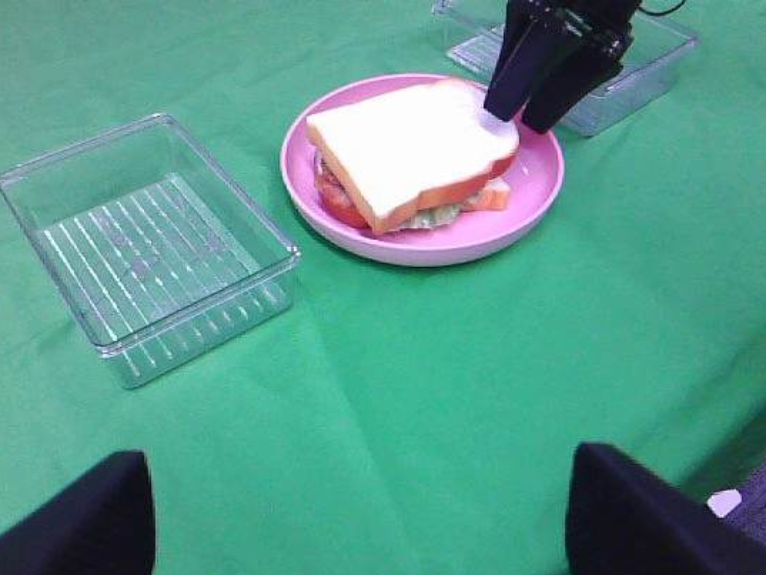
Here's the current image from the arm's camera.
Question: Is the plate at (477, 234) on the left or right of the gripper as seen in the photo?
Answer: right

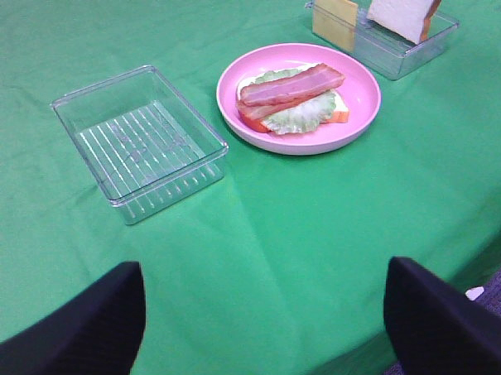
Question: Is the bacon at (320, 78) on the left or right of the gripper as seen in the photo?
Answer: right

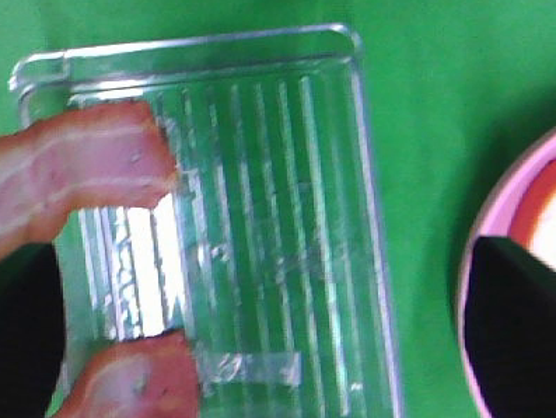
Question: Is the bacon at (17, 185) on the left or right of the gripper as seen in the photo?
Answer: left

